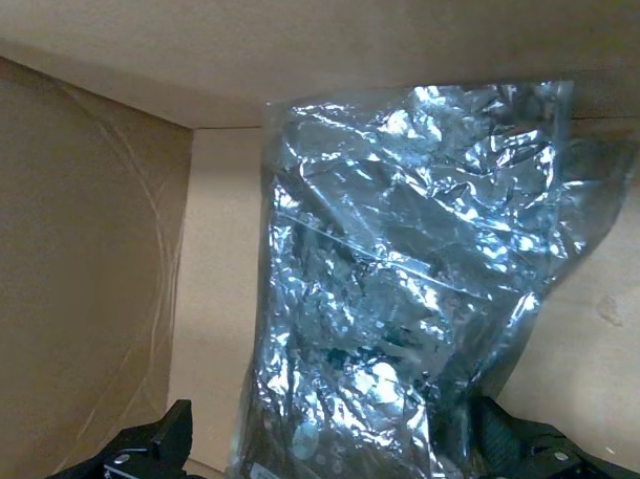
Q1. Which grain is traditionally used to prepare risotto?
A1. Short-grain rice, such as Arborio

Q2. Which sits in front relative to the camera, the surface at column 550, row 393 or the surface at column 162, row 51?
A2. The surface at column 162, row 51

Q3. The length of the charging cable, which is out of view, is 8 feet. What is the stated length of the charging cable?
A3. 8 feet

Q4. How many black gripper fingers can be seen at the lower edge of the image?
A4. There are two black gripper fingers.

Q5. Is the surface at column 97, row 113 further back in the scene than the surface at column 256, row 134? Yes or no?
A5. No

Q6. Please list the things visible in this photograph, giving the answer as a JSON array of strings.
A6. ["cardboard box", "shiny plastic bag", "black gripper fingers"]

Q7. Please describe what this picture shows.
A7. The picture shows a shiny, crinkled, semi-transparent bag inside a brown cardboard box, with two black gripper fingers at the lower edge.

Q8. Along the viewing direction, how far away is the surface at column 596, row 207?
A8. Approx. 18.8cm

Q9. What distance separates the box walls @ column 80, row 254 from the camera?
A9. Approx. 22.8cm

